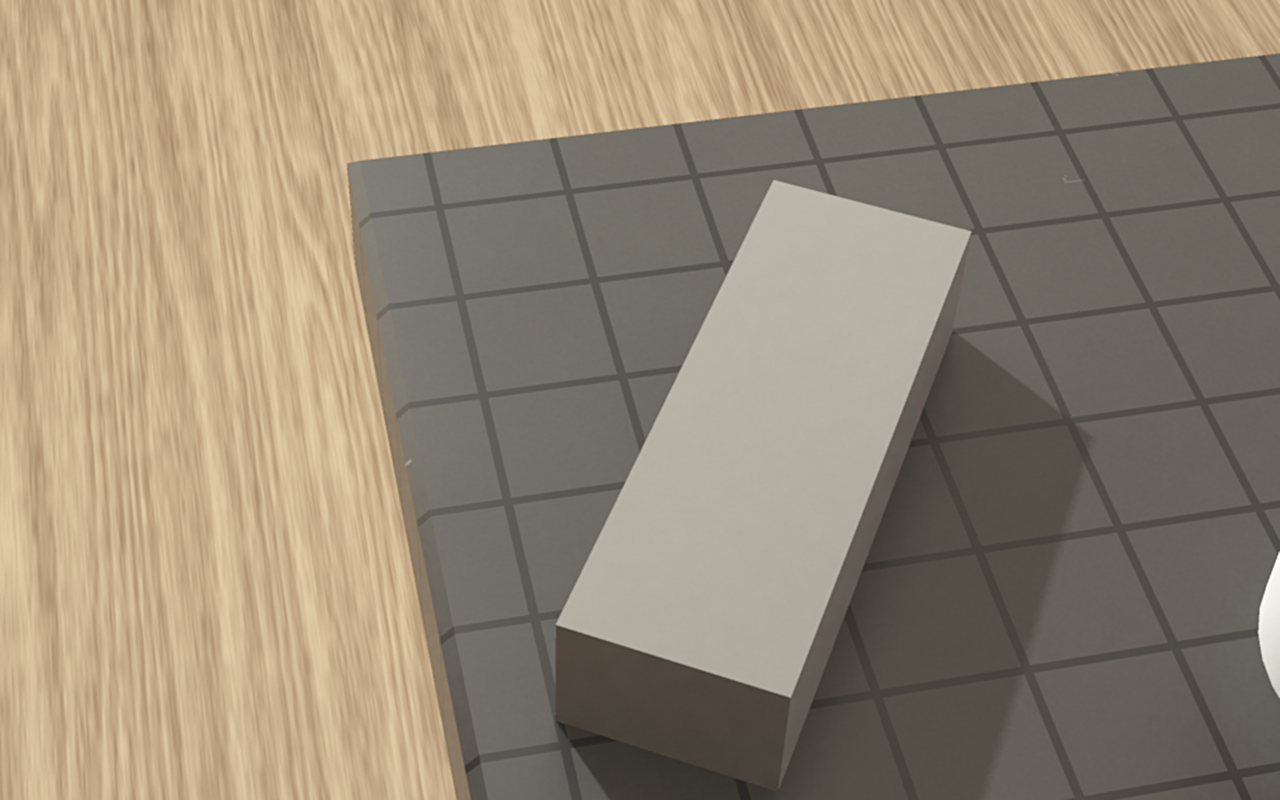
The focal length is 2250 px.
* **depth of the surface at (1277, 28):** 1.865 m
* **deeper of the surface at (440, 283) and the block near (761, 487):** the surface at (440, 283)
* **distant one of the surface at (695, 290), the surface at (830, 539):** the surface at (695, 290)
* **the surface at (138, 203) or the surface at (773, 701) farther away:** the surface at (138, 203)
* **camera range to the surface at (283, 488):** 1.489 m
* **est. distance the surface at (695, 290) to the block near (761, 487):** 0.062 m
